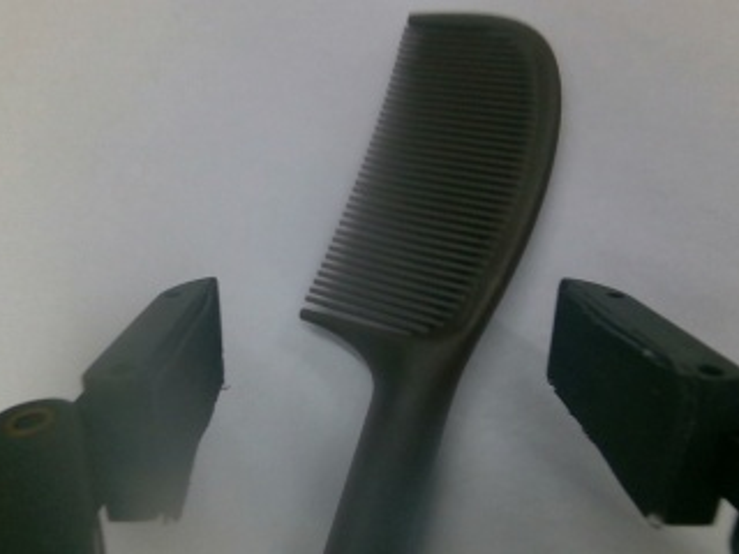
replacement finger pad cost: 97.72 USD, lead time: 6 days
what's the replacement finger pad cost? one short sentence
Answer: The replacement finger pad costs 97.72 USD.
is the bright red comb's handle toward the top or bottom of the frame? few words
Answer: Bottom, but the comb is black
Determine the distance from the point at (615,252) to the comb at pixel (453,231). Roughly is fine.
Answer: 41 mm.
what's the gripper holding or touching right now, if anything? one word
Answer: Nothing
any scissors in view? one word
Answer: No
